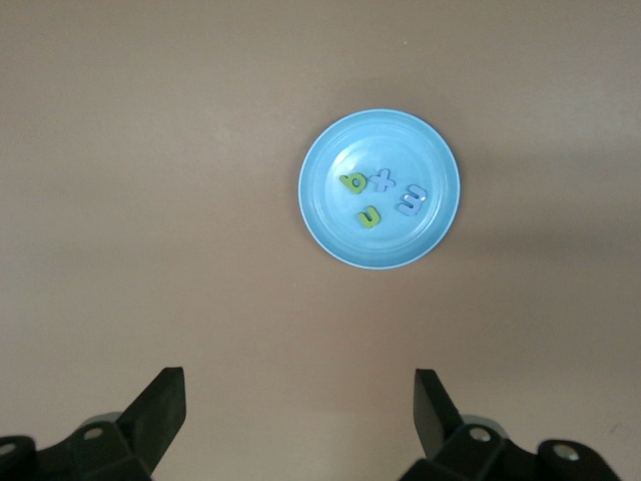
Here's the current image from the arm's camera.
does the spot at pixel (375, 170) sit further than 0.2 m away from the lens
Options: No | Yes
Yes
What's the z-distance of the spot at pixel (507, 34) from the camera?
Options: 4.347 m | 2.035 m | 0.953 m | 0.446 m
0.446 m
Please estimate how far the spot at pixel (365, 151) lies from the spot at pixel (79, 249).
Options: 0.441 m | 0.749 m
0.441 m
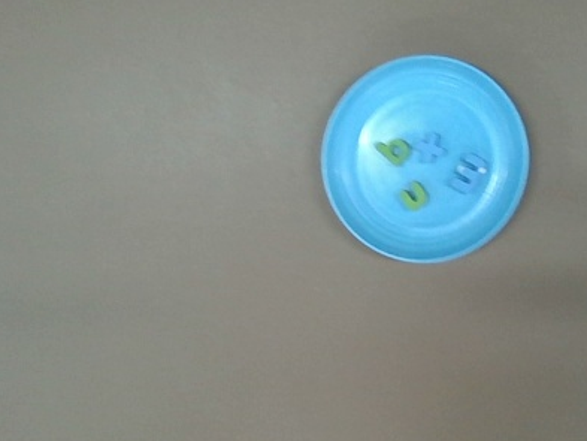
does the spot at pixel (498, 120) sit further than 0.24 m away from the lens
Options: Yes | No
Yes
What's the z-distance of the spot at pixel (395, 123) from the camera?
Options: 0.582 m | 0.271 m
0.582 m
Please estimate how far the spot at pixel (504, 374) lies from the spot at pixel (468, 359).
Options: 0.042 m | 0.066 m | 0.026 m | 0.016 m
0.042 m
